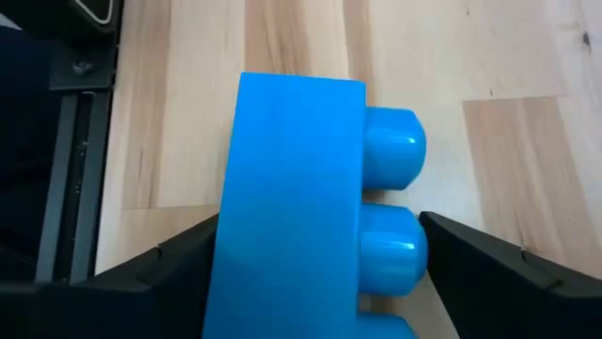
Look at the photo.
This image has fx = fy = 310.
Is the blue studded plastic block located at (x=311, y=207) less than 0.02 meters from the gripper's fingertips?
Nope
